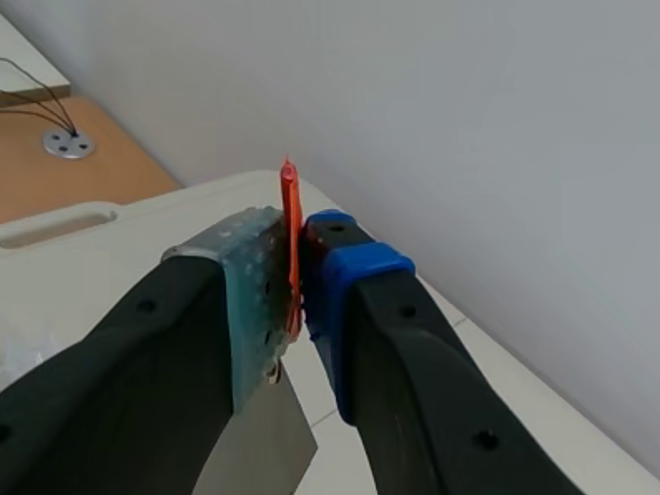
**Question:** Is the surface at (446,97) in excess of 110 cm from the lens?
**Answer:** No

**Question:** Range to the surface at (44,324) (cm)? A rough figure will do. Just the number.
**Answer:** 49

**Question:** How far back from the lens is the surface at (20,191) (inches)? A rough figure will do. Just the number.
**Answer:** 36

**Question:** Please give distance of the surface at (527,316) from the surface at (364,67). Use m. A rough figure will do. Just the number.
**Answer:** 0.33

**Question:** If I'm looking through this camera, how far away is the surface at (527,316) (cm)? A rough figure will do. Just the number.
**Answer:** 69

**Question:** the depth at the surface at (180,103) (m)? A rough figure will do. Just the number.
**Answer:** 0.96

